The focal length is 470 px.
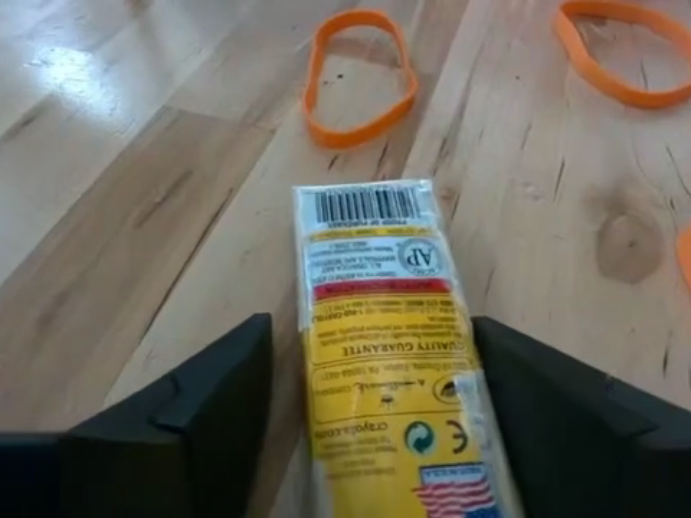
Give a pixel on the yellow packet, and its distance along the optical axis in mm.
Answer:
[383,346], 95 mm

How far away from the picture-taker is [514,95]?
0.165m

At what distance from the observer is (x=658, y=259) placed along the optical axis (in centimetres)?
12.8

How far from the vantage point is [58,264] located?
0.395 feet

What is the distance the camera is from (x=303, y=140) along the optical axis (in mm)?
150

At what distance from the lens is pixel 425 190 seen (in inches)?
4.74

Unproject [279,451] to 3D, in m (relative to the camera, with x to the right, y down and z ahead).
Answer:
(-0.014, 0.040, 0.097)

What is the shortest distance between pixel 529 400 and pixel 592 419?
16 millimetres

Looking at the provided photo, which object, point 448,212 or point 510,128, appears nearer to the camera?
point 448,212

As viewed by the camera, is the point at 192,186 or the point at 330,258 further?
the point at 192,186

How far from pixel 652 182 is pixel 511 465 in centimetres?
10.4

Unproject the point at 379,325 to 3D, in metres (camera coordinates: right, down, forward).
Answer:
(0.007, 0.014, 0.098)

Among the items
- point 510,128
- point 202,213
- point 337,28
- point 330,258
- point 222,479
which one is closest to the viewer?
point 222,479

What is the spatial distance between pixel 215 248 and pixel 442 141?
7.9 centimetres

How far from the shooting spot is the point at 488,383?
9.5 cm

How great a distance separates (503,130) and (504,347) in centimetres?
9.1

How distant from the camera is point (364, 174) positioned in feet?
0.467

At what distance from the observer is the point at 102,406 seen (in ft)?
0.329
